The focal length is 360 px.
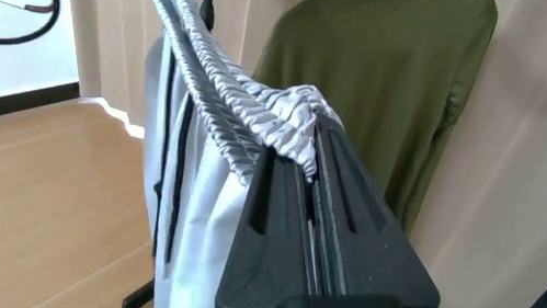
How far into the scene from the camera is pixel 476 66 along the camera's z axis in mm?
591

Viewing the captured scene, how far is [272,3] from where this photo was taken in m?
0.772

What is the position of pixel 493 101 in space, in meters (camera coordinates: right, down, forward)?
(0.386, -0.092, 0.605)

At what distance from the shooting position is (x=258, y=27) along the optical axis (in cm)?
82.4

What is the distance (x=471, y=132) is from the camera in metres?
0.649

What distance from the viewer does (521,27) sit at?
1.756ft

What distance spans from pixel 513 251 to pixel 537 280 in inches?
2.75

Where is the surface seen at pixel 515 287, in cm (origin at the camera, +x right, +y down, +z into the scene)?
(50.4, 27.7, 73.2)

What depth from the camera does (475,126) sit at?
0.641m

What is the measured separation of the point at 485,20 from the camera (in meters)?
0.554

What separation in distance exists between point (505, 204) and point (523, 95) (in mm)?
219

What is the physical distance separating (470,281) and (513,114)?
39.6 cm

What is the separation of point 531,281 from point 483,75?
1.432 ft

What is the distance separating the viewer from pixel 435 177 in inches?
28.75

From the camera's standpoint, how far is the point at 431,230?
0.789m

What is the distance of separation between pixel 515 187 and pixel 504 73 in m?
0.220

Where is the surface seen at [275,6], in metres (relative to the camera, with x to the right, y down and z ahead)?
(0.007, -0.329, 0.773)

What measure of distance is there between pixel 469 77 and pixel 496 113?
80 mm
